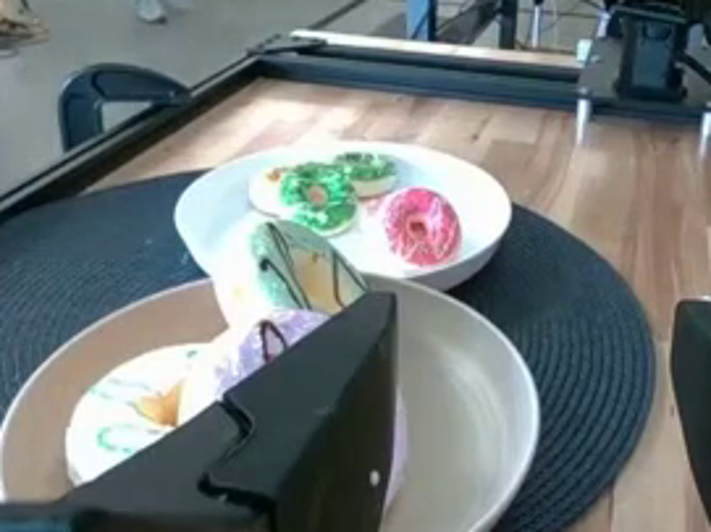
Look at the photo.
[request] I need the width of the pink-iced mini donut. Tell me briefly.
[reply] About 4.1 cm.
[request] Next: the white plate near <465, 383> or the pink-iced mini donut, which is closer to the camera? Tell me briefly.
[reply] That would be the white plate.
[request] How much is the distance from the white plate near <465, 383> to the pink-iced mini donut near <421, 216>? Tell me briefly.
[reply] Somewhere around 13.6 cm.
